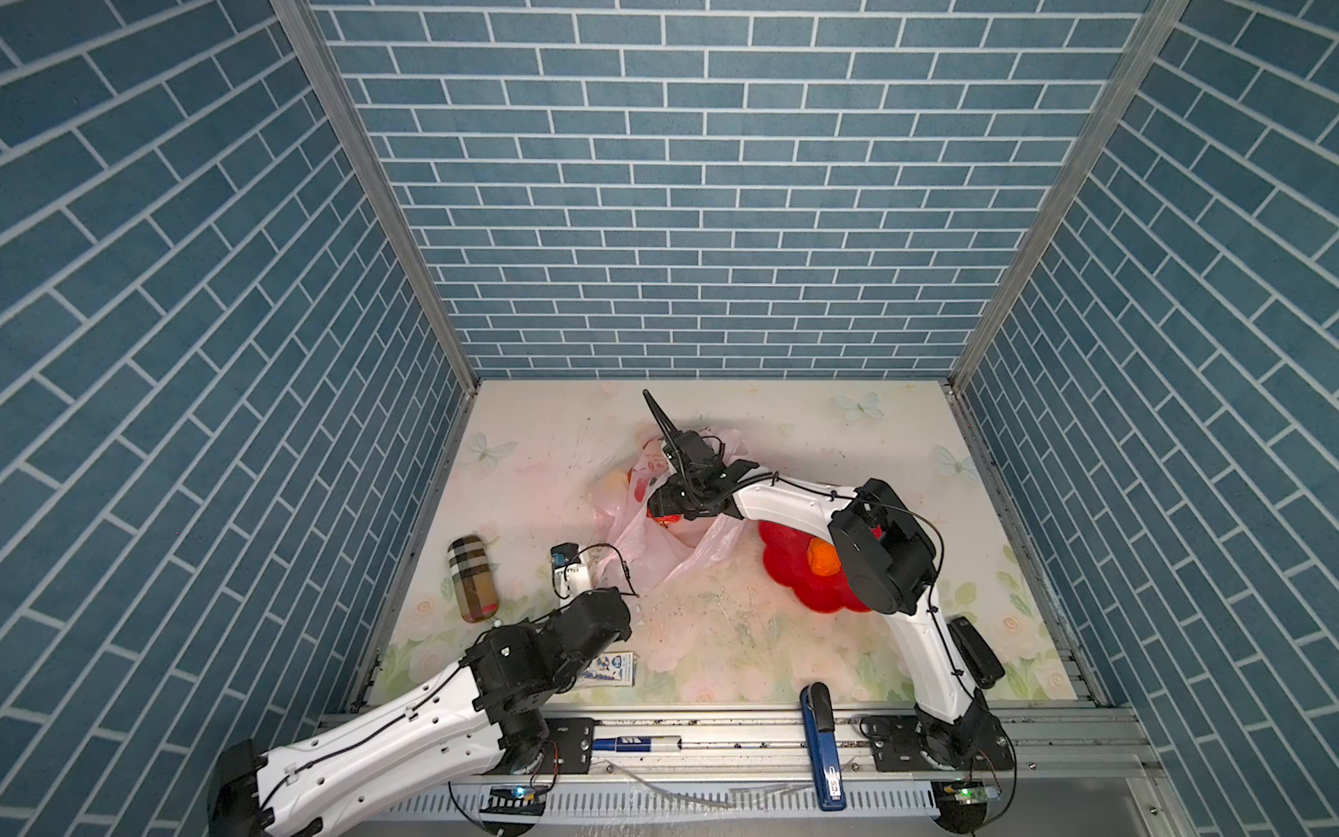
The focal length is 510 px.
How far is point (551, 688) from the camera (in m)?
0.555
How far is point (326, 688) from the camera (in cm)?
78.9
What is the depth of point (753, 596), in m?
0.900
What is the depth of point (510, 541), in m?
0.967
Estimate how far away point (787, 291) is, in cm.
107.8
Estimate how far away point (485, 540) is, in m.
0.960
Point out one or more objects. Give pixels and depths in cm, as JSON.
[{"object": "blue black stapler", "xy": [816, 692], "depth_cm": 75.8}]
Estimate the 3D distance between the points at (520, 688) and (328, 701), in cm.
49.3
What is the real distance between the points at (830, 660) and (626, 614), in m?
0.413
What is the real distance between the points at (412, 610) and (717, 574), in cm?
53.4
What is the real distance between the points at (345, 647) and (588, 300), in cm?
76.1
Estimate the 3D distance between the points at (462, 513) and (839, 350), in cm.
88.9
